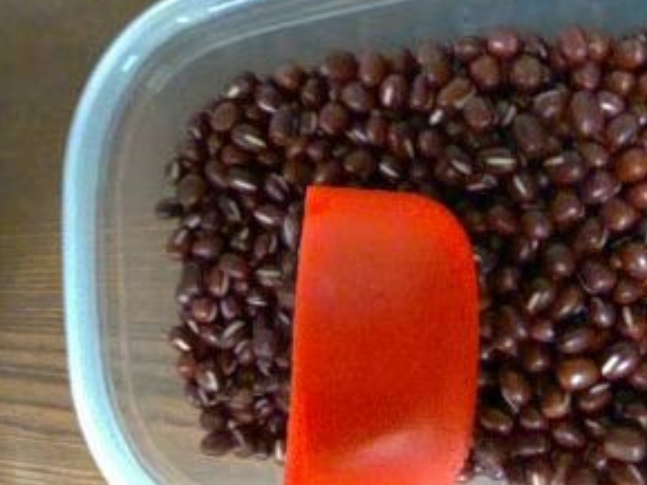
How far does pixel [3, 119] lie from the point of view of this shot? around 10.8 inches
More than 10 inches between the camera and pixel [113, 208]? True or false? false
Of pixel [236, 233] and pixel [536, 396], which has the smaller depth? pixel [536, 396]
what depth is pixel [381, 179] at around 6.1 inches
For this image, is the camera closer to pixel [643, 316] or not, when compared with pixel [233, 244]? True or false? true
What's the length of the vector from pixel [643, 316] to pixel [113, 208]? around 4.4 inches
